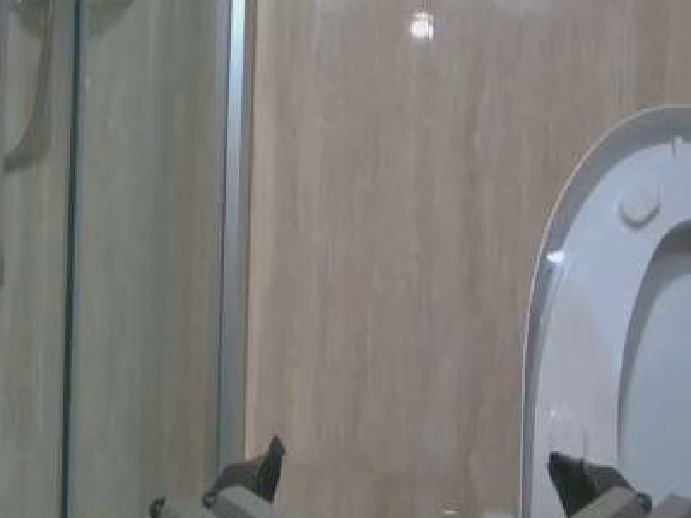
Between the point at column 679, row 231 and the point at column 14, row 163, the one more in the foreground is the point at column 14, row 163.
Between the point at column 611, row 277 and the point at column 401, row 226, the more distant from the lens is the point at column 401, row 226.
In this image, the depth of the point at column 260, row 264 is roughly 88.6 centimetres.
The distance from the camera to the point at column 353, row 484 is 83.0 centimetres.
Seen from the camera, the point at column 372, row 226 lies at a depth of 86.6 centimetres.
